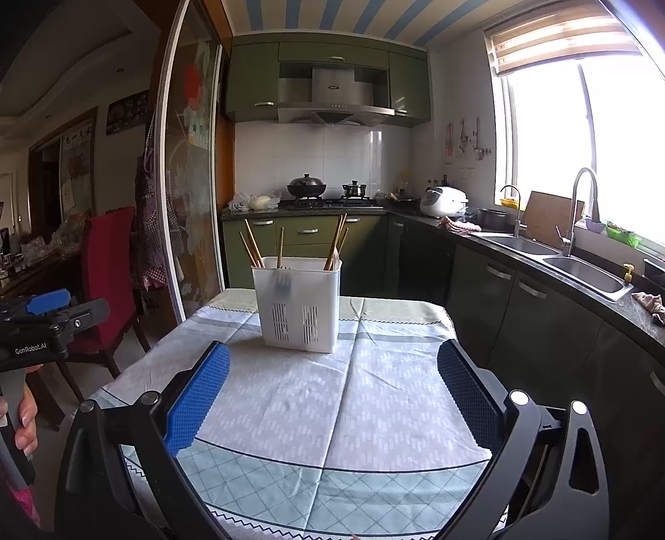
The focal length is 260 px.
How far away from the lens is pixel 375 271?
2064mm

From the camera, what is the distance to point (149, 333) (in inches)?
61.81

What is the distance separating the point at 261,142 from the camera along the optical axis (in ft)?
6.700

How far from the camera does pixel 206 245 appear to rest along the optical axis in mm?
1463

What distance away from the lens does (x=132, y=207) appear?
95.3 centimetres

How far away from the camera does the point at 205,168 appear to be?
4.606 ft

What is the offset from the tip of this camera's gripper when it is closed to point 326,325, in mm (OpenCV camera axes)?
(-7, 47, 284)

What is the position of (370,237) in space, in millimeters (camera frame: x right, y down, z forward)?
(310, -280, 1947)

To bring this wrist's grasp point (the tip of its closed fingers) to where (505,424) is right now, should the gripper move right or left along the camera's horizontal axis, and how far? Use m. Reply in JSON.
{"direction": "right", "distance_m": 0.054}

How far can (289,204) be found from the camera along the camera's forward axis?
203.6 centimetres

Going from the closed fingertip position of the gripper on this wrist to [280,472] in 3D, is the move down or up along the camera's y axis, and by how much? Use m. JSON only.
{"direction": "down", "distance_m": 0.185}

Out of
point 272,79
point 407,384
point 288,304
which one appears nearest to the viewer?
point 407,384

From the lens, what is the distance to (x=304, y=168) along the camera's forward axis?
2189 millimetres

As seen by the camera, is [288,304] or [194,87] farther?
[194,87]

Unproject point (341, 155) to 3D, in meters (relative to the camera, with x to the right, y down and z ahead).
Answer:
(0.100, -1.097, 2.202)

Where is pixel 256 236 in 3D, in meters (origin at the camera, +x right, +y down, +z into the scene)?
(-0.536, -0.277, 1.805)

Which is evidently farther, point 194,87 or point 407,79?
point 407,79

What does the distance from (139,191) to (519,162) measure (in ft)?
7.391

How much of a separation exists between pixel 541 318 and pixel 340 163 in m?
2.082

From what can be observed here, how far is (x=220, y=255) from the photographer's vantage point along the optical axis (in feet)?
5.785

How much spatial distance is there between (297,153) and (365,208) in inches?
33.27

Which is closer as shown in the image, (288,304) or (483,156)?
(288,304)

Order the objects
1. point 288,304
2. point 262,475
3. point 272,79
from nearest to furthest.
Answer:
1. point 262,475
2. point 288,304
3. point 272,79

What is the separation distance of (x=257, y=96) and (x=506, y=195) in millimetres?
1945

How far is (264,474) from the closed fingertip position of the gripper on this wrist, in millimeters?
219

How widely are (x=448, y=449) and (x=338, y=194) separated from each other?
7.539 feet

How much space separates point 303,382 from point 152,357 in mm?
299
